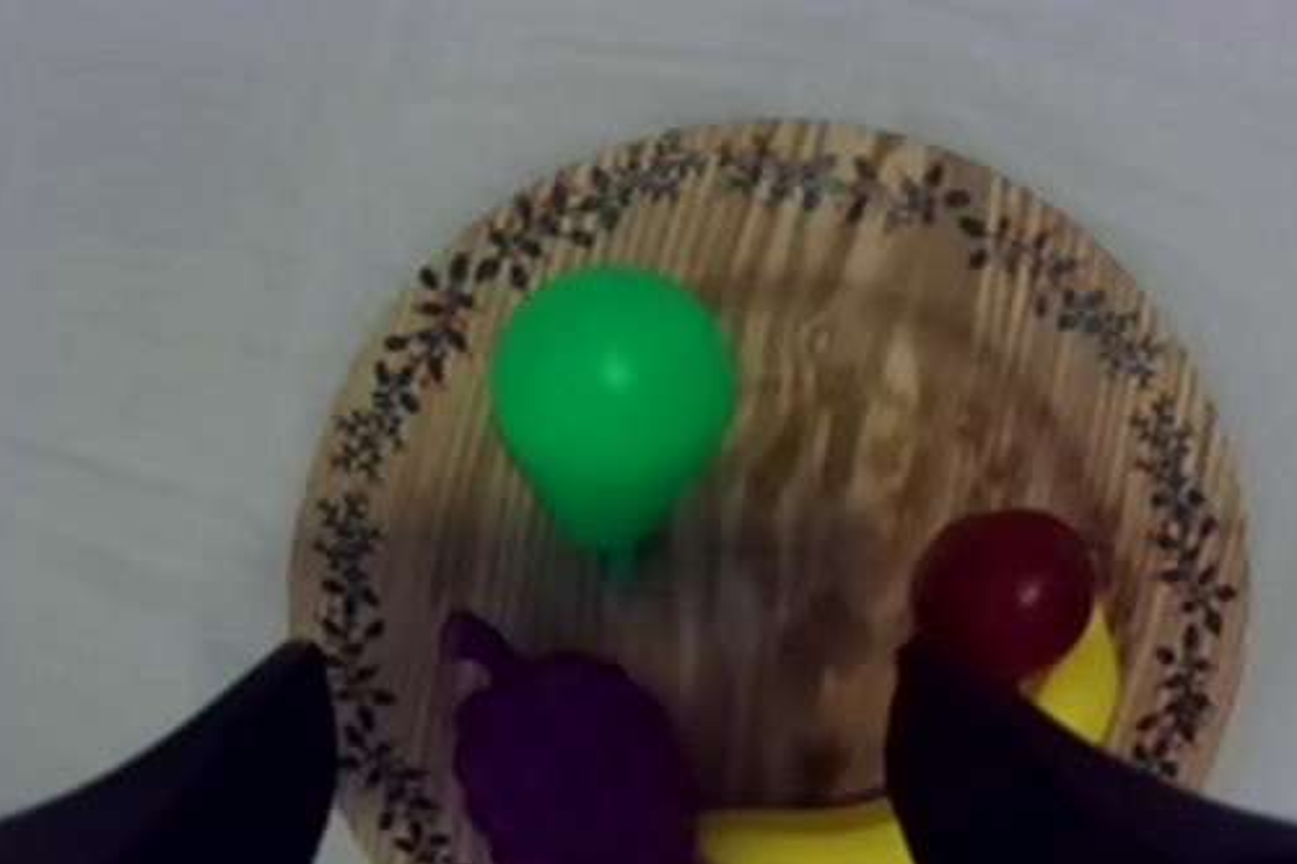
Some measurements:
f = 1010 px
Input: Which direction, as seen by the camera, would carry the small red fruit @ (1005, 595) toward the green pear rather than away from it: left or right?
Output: Left
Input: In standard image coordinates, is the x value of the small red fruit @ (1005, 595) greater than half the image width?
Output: Yes
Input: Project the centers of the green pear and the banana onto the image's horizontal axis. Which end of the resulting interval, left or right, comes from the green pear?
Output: Left
